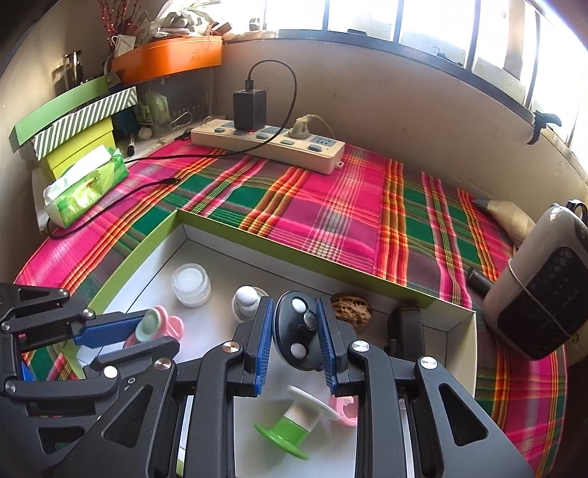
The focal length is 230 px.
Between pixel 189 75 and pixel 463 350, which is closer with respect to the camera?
pixel 463 350

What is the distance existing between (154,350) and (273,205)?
6.84 inches

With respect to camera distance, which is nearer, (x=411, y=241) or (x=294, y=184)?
(x=411, y=241)

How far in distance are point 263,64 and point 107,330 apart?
19.85 inches

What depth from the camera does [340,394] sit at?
0.211 ft

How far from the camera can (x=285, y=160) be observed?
0.962ft

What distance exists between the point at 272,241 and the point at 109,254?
16.9cm

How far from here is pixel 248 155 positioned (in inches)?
12.14

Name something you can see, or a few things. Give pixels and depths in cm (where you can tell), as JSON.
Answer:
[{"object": "black block", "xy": [404, 327], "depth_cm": 11.8}, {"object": "black charger", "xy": [249, 109], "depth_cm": 28.4}, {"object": "white power strip", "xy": [268, 145], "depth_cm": 29.1}, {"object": "dark grille", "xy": [540, 294]}, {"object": "green tissue pack", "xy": [86, 186]}]

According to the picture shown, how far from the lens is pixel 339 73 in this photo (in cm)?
32.0

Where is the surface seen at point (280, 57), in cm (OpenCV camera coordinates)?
(-2.4, -37.9, 33.7)

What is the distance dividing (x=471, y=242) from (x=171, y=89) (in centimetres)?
57.9

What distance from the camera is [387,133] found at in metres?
0.352

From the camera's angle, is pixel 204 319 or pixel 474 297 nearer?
pixel 204 319

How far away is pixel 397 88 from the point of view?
0.955 feet

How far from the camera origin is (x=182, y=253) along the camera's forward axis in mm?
175

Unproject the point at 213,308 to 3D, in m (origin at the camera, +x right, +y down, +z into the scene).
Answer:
(-0.055, 0.042, 0.146)

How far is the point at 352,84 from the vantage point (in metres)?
0.324
